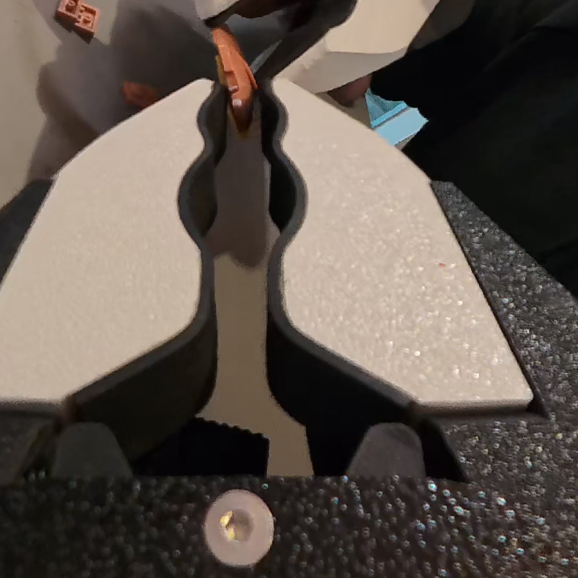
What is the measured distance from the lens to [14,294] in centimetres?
7.5

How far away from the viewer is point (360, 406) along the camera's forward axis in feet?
0.236

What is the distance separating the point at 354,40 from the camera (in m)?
0.146

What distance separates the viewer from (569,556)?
57mm

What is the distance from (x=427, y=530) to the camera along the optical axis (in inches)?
2.25

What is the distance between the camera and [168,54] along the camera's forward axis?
24.9 centimetres

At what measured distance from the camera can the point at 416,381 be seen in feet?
0.233

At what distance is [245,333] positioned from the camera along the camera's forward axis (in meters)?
0.223
